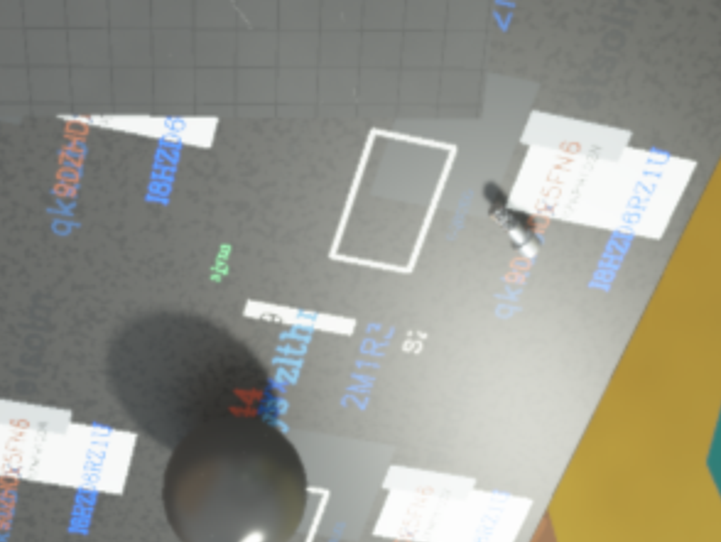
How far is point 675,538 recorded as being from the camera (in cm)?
104.7

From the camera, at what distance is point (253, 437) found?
607 mm

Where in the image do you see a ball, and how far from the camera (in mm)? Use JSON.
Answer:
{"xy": [234, 491], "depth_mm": 591}

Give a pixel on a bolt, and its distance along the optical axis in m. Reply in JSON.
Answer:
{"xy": [516, 231], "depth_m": 0.583}

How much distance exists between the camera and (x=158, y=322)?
1.996ft

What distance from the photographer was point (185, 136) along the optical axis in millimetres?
550
